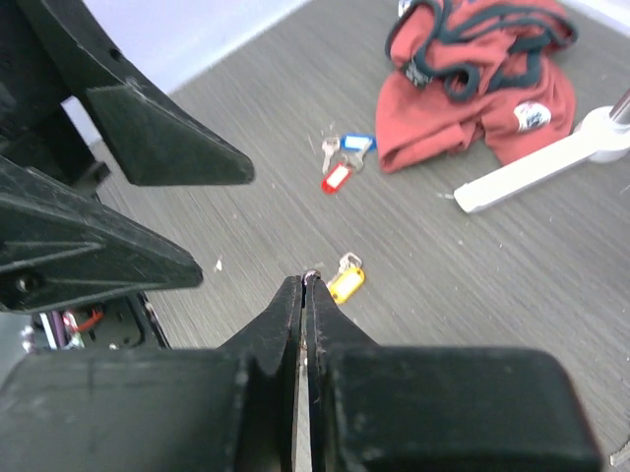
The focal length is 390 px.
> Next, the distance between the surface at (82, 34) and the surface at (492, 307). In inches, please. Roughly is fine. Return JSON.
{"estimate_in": 16}
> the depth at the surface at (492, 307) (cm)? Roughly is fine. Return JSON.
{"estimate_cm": 40}
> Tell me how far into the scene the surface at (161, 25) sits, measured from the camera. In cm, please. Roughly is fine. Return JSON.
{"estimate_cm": 61}
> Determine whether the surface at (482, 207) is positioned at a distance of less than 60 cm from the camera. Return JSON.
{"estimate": true}
